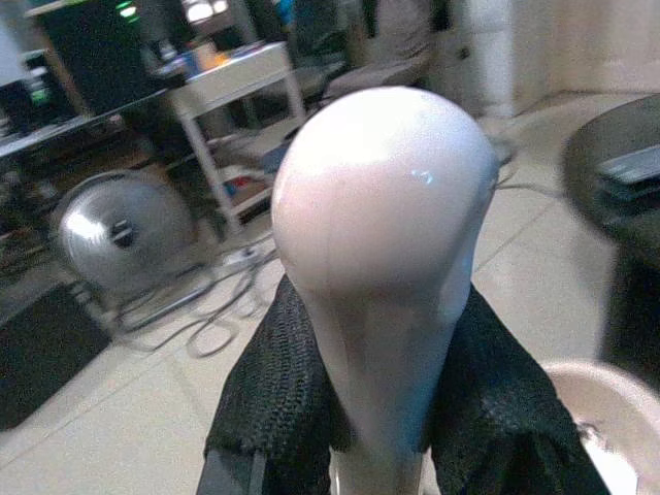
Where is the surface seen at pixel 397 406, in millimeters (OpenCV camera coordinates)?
(9, 24, 63)

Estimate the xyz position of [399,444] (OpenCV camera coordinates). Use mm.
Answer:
(11, 33, 70)

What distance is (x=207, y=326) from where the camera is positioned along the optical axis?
4.173ft

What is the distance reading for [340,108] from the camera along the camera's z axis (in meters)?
0.067

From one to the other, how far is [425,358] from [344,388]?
13 millimetres

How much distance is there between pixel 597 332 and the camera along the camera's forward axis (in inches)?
36.22

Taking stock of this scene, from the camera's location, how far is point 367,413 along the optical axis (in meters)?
0.064

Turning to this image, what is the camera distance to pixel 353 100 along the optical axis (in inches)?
2.65

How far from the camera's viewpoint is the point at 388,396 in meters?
0.061

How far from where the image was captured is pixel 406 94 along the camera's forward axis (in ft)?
0.220

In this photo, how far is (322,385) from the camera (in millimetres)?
62

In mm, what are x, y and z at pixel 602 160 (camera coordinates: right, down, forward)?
(576, -192, 895)

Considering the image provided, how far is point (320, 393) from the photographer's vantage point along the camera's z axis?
0.202 feet

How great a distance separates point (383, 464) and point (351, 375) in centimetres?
2.6
